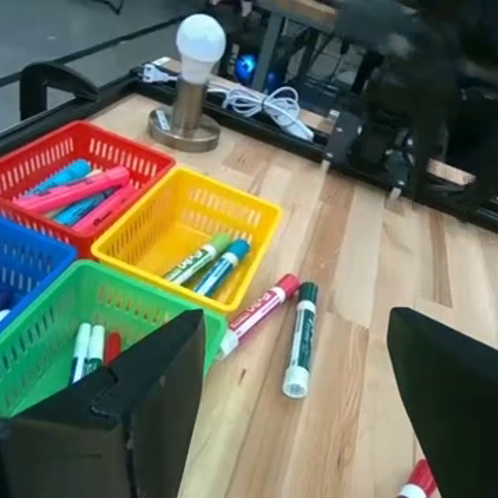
The yellow basket seen at [191, 208] is placed, relative to the green basket seen at [15, 374], to the right in this shot.
Gripper direction (vertical, image) to get closer to the green basket seen at [15, 374]: down.
If the robot picked up the pink marker seen at [287, 285], it would carry it to the green basket seen at [15, 374] by moving it to the left in the frame.
Toward the yellow basket seen at [191, 208], the green basket seen at [15, 374] must move in the image in this vertical direction: up.
The yellow basket seen at [191, 208] is the target; the vertical direction the pink marker seen at [287, 285] needs to travel in the image is up.
toward the pink marker seen at [287, 285], the camera-relative depth direction for the green basket seen at [15, 374]: farther
